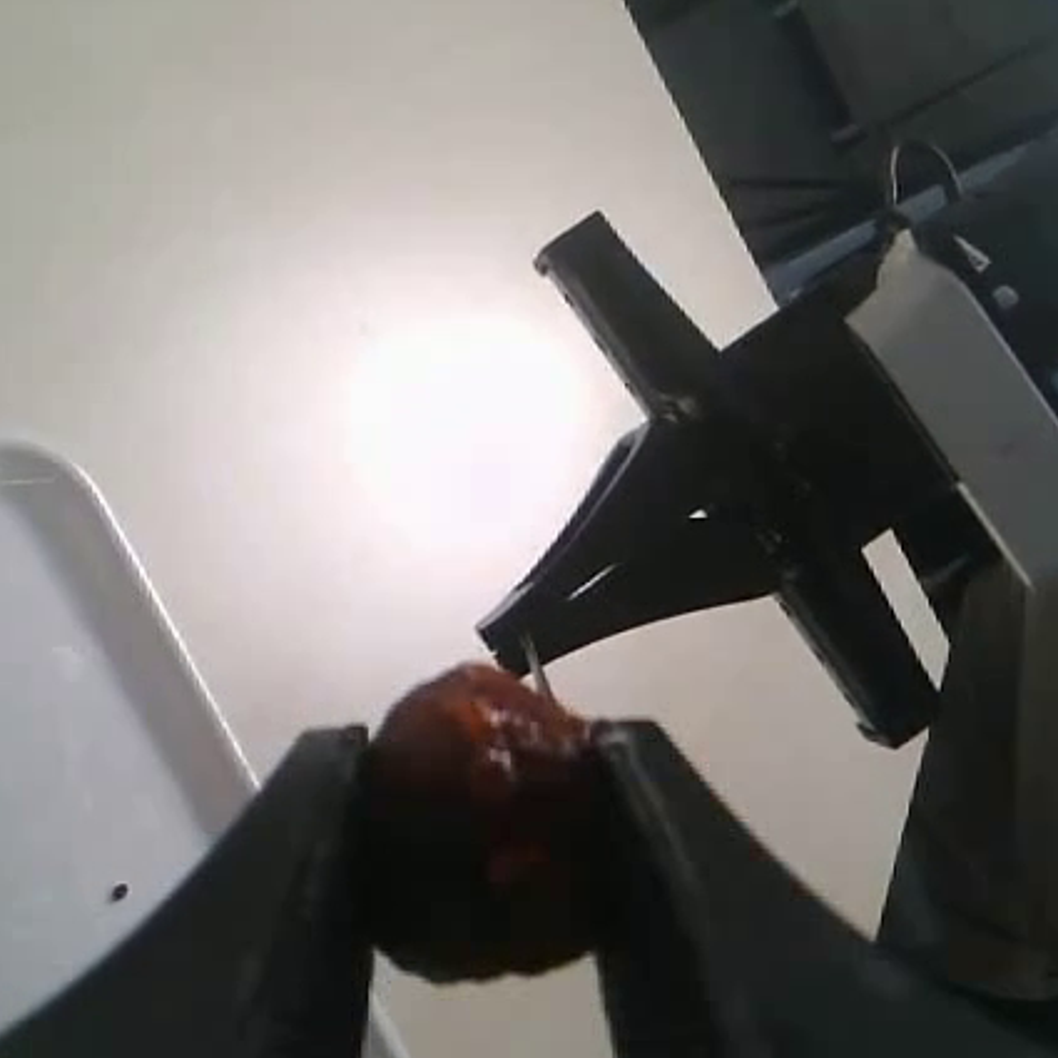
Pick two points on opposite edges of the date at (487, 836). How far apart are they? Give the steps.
Actual span: about 2.8 cm
Edges: (484, 665), (490, 979)
Span in the image = sqrt((490 - 484)^2 + (979 - 665)^2) = 314 px
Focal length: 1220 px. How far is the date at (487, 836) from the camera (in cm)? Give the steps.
Distance = focal length * actual span / span in the image = 1220 * 2.8 / 314 = 10.9 cm
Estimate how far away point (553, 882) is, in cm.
10.9
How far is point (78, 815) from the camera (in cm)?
33.3
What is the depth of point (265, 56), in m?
0.532
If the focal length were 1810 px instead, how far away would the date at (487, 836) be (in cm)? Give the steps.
Distance = focal length * actual span / span in the image = 1810 * 2.8 / 314 = 16.1 cm
